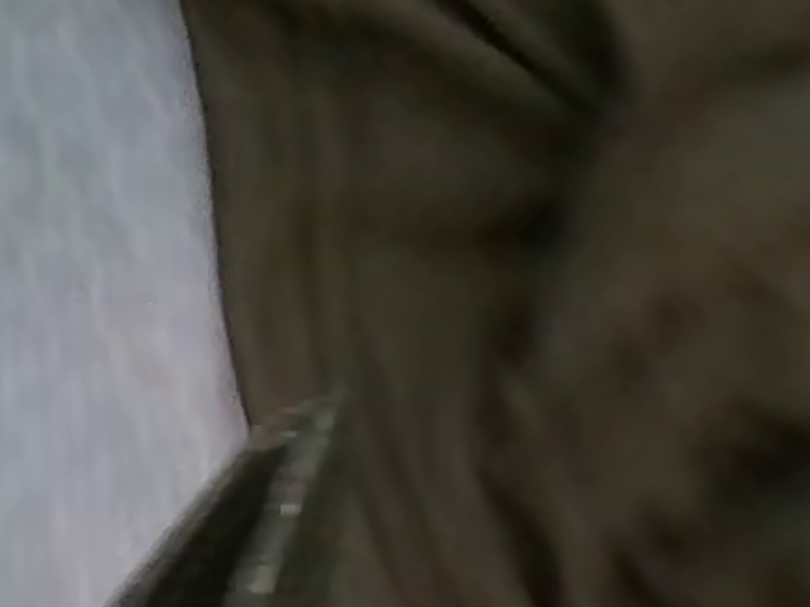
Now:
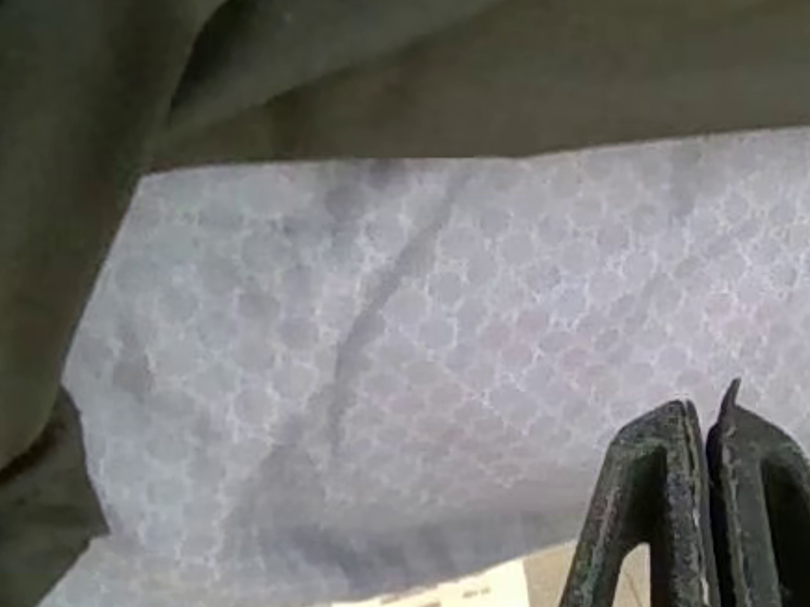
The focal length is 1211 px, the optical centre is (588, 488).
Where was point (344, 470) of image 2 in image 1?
out of view
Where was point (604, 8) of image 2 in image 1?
out of view
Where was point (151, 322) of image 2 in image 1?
out of view
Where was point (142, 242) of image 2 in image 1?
out of view
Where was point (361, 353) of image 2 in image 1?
out of view
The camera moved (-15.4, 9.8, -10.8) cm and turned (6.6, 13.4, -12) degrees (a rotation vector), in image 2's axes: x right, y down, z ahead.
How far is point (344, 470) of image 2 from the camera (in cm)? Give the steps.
Same point in image 1: out of view, so can't triangulate
Depth by eye ≈ 23.6 cm
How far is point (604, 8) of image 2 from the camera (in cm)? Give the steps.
Same point in image 1: out of view, so can't triangulate
Depth by eye ≈ 18.3 cm
